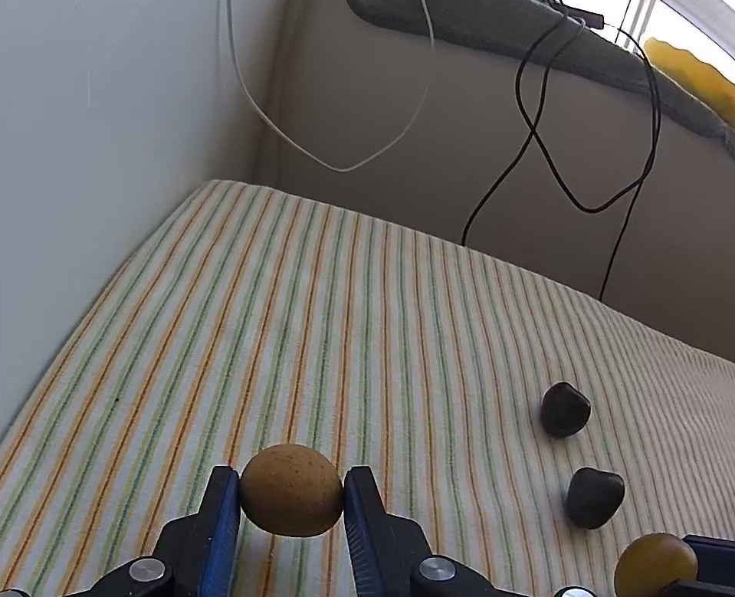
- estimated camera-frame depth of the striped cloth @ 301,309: 20.9 centimeters.
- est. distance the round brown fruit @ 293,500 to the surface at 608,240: 50.5 centimeters.
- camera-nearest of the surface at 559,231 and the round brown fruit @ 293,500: The round brown fruit @ 293,500.
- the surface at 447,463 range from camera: 17.0 centimeters.
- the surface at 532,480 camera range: 17.5 centimeters.
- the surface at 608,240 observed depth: 49.5 centimeters.
